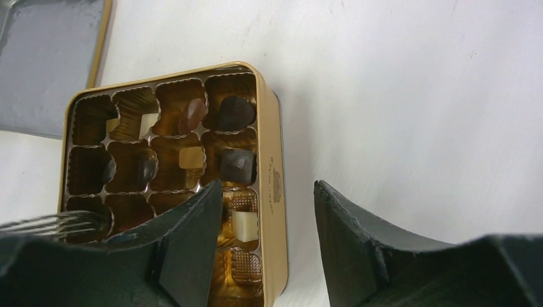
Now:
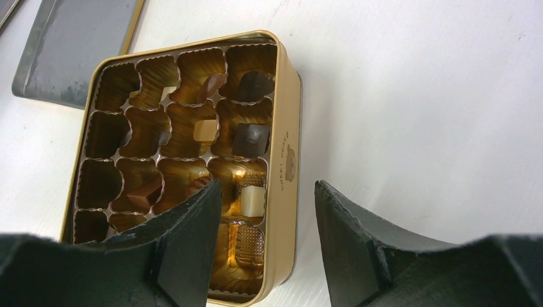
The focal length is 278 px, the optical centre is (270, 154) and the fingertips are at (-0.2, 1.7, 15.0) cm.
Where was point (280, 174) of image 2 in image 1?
[269, 199]
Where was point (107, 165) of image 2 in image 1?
[93, 200]
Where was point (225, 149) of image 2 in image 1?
[212, 177]
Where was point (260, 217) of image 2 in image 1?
[255, 240]
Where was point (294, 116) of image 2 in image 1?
[276, 141]
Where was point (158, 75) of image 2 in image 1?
[135, 103]
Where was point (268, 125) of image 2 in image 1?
[251, 149]
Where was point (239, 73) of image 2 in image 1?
[219, 98]
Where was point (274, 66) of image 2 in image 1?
[253, 91]
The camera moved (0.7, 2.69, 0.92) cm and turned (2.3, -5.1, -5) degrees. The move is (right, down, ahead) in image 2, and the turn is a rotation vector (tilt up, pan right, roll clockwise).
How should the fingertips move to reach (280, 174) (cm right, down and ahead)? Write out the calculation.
In image 1: (269, 199)
Lens distortion: small
Corrected for the turn = (269, 199) rotated by (-2.3, 5.1, 5) degrees = (289, 212)
Shift in y = 212 - 174 = 38 px
Pixels from centre = 212 - 154 = 58 px
Depth = (focal length × move down - pixels from centre × move ahead) / shift = (278 × 2.69 - 58 × 0.92) / 38 = (747.82 - 53.36) / 38 = 694.46 / 38 = 18.3 cm
Right of the camera = (x - centre x) × depth / focal length = (280 - 270) × 18.3 / 278 = 0.7 cm
Down from the camera = (y - centre y) × depth / focal length = (174 - 154) × 18.3 / 278 = 1.3 cm
Offset = (right, down, depth) - fingertips = (0.7, 1.3, 18.3) - (-0.2, 1.7, 15.0) = (0.9, -0.4, 3.3) cm
Between the fingers? no
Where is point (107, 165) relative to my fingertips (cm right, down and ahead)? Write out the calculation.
In image 1: (93, 200)
Lens distortion: small
Corrected for the turn = (93, 200) rotated by (-2.3, 5.1, 5) degrees = (121, 195)
Shift in y = 195 - 165 = 30 px
Pixels from centre = 195 - 154 = 41 px
Depth = (focal length × move down - pixels from centre × move ahead) / shift = (278 × 2.69 - 41 × 0.92) / 30 = (747.82 - 37.72) / 30 = 710.1 / 30 = 23.7 cm
Right of the camera = (x - centre x) × depth / focal length = (107 - 270) × 23.7 / 278 = -13.9 cm
Down from the camera = (y - centre y) × depth / focal length = (165 - 154) × 23.7 / 278 = 0.9 cm
Offset = (right, down, depth) - fingertips = (-13.9, 0.9, 23.7) - (-0.2, 1.7, 15.0) = (-13.7, -0.8, 8.7) cm
Between the fingers? no
